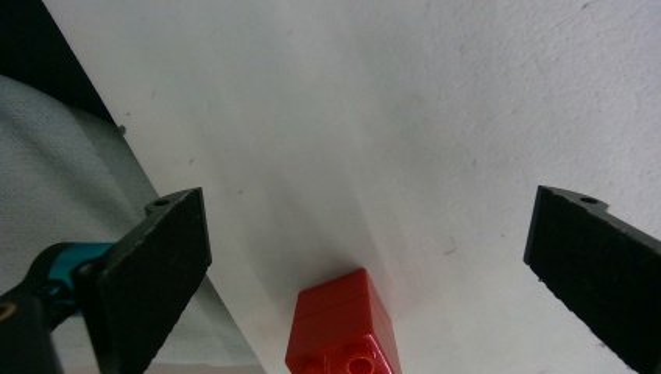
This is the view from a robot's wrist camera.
<question>What's the distance to the small red brick from the camera position in centimetres?</question>
<answer>I'd estimate 11 centimeters.</answer>
<question>Need depth of the white table at (437, 117) from the camera. Report lengths in centimetres.</question>
<answer>It's roughly 12 centimeters from the lens.</answer>
